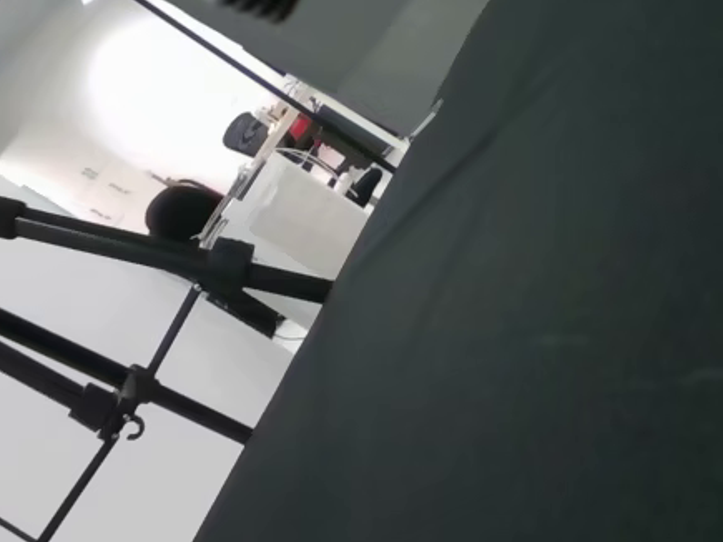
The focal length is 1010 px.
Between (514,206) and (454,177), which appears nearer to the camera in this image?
(514,206)

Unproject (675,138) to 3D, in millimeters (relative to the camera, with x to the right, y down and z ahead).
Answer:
(96, -40, 307)

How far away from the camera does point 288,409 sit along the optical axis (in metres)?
0.61

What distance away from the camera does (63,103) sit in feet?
22.07

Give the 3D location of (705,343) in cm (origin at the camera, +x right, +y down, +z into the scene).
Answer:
(7.6, 1.6, 22.3)

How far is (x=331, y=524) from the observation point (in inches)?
15.59

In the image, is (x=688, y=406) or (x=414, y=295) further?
(x=414, y=295)

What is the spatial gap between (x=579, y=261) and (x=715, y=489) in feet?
0.45

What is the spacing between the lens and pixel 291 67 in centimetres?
251.8

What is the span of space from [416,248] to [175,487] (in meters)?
1.52

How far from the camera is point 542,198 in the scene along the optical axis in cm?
39.6

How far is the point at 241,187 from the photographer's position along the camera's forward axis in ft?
8.95

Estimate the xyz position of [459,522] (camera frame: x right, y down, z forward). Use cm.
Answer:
(2.8, 7.1, 28.8)

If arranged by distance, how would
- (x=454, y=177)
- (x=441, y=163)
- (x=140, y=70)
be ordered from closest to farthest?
(x=454, y=177), (x=441, y=163), (x=140, y=70)

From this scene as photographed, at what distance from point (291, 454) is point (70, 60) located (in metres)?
6.60

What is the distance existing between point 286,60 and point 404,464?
223.5 cm

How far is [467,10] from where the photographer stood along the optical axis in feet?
6.97

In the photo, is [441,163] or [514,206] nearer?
[514,206]

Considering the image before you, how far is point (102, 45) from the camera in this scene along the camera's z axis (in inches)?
262.56

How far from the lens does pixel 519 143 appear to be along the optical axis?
0.48m

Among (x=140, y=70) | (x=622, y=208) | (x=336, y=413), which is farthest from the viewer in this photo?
(x=140, y=70)

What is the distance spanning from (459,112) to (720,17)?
1.162 ft

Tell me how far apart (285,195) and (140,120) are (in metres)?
4.30
